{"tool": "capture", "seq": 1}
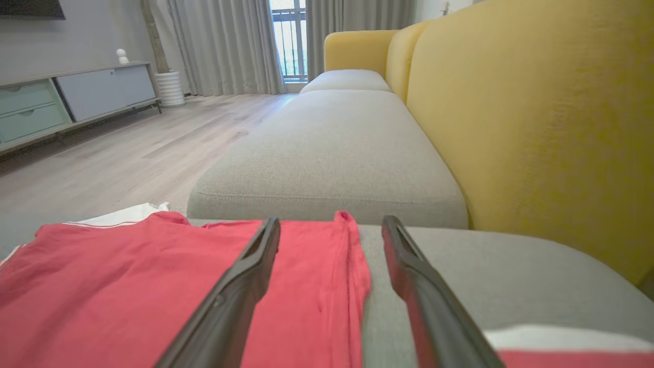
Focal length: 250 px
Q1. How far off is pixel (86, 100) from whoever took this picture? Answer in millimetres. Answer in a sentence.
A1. The estimated depth of pixel (86, 100) from the camera is 1829 mm.

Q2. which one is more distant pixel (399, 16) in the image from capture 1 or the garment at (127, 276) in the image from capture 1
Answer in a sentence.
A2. Looking at pixel (399, 16) in the image from capture 1 and the garment at (127, 276) in the image from capture 1, the one further back is pixel (399, 16) in the image from capture 1.

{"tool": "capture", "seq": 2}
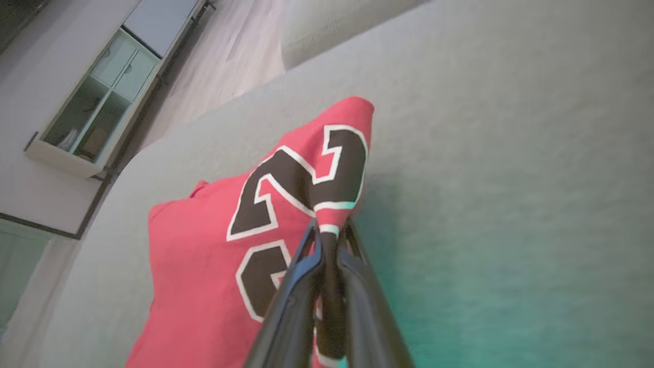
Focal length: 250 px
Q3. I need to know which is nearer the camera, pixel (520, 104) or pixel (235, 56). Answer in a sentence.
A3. Checking pixel (520, 104) against pixel (235, 56), the one with less depth is pixel (520, 104).

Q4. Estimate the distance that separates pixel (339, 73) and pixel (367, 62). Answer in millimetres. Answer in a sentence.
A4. Taking depth into account, pixel (339, 73) and pixel (367, 62) are 29 mm apart.

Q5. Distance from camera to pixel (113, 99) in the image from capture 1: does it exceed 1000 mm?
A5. yes

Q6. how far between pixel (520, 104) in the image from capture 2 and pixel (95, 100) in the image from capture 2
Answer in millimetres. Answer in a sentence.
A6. Pixel (520, 104) in the image from capture 2 and pixel (95, 100) in the image from capture 2 are 2322 mm apart.

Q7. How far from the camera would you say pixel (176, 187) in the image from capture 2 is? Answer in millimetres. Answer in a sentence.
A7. Seen from the camera, pixel (176, 187) in the image from capture 2 lies at a depth of 322 mm.

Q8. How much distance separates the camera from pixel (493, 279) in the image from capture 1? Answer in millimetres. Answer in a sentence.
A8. The depth at pixel (493, 279) in the image from capture 1 is 241 mm.

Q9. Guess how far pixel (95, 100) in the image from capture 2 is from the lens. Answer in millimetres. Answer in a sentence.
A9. The depth at pixel (95, 100) in the image from capture 2 is 1629 mm.

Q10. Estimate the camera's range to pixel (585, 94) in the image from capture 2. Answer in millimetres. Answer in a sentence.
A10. Measured from the camera, pixel (585, 94) in the image from capture 2 is 120 mm away.

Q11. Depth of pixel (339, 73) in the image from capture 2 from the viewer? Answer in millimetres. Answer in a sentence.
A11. Pixel (339, 73) in the image from capture 2 lies at roughly 238 mm from the camera.

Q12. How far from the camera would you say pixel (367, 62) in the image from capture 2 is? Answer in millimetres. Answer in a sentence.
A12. Relative to the camera, pixel (367, 62) in the image from capture 2 sits at a depth of 223 mm.

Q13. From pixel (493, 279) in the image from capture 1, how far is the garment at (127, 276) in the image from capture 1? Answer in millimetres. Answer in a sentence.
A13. The vector from pixel (493, 279) in the image from capture 1 to the garment at (127, 276) in the image from capture 1 has a length of 357 mm.

